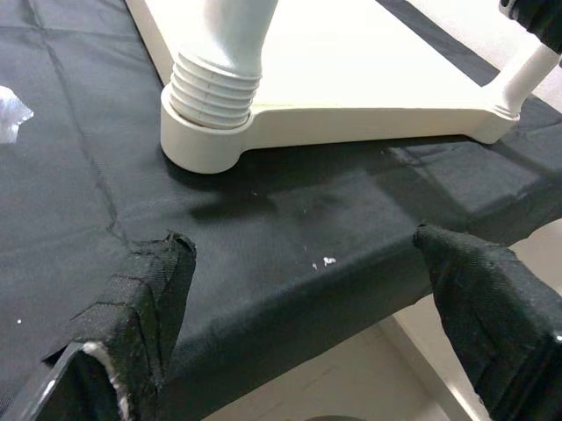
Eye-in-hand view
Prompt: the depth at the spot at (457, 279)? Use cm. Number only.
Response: 8.4

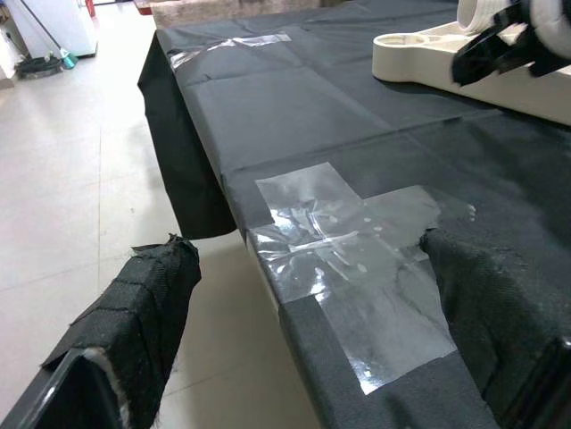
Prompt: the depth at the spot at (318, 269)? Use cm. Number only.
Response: 18.0

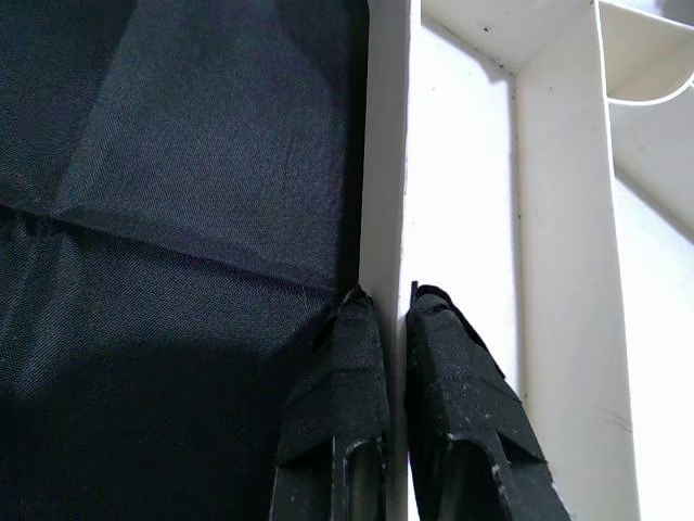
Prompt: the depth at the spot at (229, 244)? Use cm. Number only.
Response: 11.1

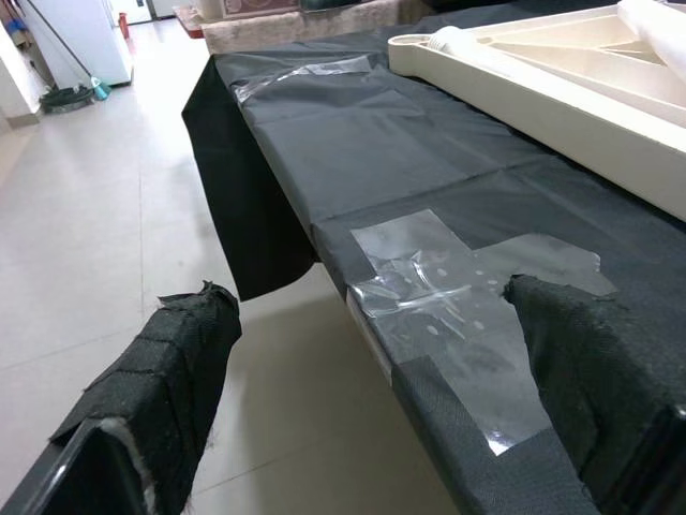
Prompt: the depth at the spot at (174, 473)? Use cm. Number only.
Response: 7.3

